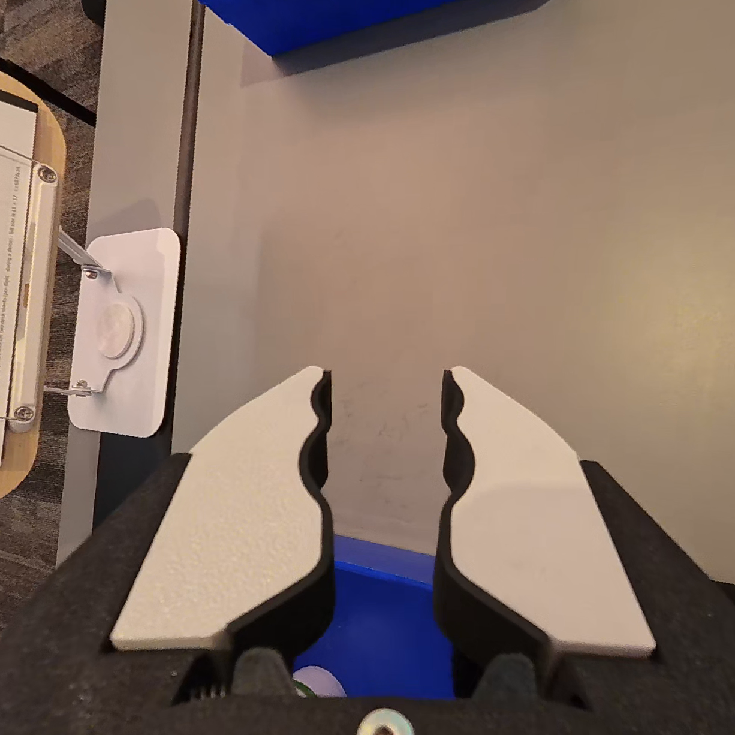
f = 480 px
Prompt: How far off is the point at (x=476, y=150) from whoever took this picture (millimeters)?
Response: around 381 millimeters

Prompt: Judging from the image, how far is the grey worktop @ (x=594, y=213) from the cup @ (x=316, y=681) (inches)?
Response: around 16.2 inches

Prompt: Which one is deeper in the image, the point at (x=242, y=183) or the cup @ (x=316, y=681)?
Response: the point at (x=242, y=183)

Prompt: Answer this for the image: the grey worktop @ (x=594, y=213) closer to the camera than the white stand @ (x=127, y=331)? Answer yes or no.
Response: yes

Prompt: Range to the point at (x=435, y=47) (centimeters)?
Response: around 41.1 centimeters

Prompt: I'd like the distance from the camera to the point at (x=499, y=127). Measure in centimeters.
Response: around 37.4 centimeters

